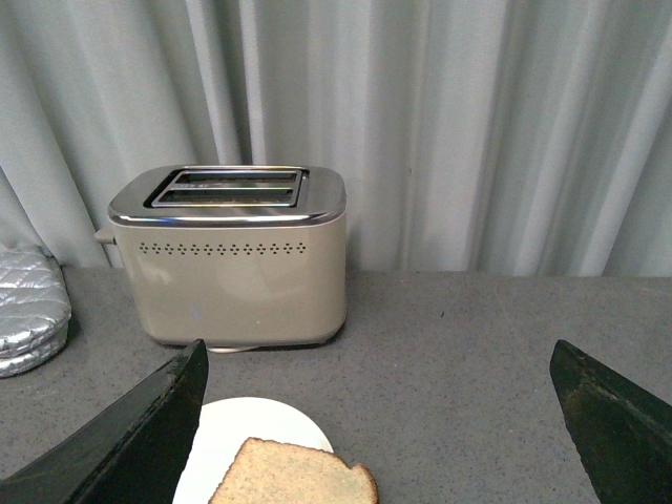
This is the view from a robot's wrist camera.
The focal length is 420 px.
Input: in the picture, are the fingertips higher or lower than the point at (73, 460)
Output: Higher
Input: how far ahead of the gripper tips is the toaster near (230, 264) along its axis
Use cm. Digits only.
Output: 29.1
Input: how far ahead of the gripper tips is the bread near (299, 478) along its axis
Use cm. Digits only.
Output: 12.8
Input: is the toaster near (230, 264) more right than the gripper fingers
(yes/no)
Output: No
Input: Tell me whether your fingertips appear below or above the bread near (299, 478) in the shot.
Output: Above
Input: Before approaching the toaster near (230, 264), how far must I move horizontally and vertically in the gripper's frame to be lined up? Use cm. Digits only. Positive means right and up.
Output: [-11.8, -15.1]
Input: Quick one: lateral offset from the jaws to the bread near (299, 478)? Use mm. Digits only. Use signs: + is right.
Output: -38
